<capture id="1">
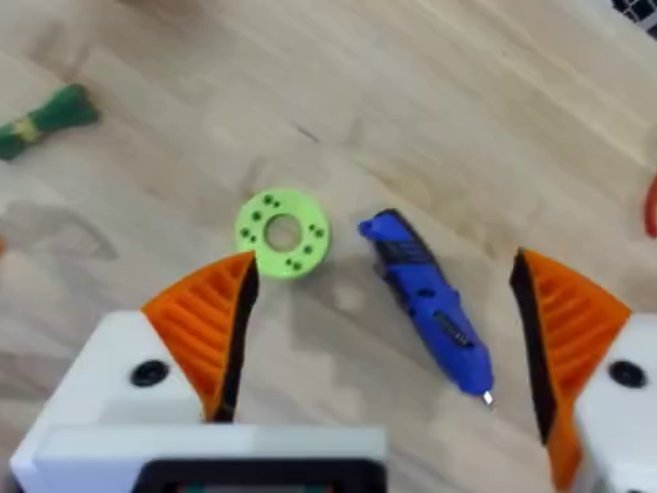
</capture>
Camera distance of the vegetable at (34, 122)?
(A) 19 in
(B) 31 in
(A) 19 in
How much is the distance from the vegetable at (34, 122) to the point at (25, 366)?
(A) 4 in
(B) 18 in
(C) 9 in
(C) 9 in
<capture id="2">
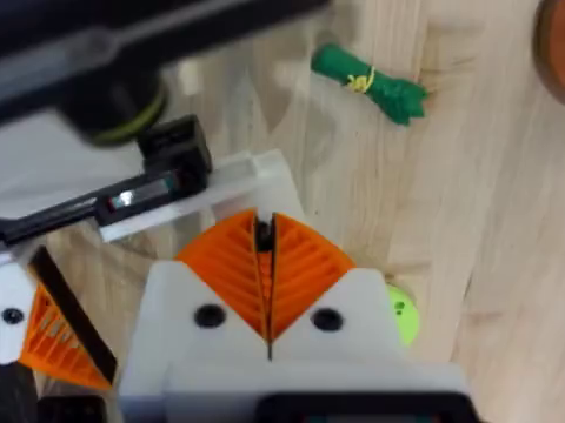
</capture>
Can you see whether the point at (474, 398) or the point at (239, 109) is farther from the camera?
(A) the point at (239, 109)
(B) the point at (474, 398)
(B) the point at (474, 398)
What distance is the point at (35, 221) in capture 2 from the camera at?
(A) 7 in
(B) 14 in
(A) 7 in
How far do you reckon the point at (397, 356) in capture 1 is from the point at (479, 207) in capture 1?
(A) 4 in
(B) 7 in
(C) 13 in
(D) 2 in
(B) 7 in
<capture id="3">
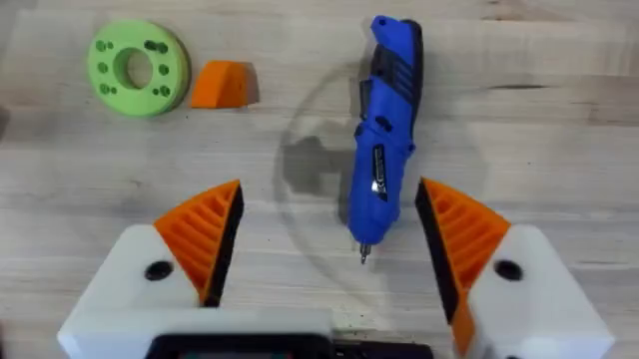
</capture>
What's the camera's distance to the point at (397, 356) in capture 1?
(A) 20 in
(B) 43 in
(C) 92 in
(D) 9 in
(A) 20 in
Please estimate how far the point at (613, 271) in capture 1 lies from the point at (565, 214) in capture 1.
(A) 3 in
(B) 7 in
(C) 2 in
(A) 3 in
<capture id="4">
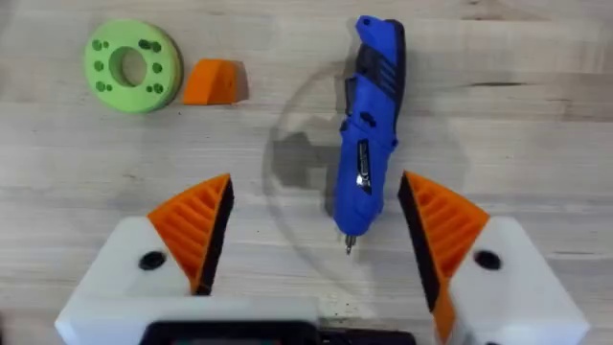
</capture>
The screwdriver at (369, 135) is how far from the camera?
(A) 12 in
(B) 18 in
(A) 12 in
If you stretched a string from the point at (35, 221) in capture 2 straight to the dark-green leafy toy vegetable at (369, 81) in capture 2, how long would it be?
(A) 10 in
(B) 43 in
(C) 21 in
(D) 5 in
(A) 10 in
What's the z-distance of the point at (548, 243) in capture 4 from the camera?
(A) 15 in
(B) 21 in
(A) 15 in
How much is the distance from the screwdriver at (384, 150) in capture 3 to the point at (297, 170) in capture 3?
4 in
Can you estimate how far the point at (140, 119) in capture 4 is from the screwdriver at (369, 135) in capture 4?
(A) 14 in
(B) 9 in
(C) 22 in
(B) 9 in
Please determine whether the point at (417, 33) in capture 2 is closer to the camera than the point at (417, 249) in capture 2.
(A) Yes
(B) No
(A) Yes
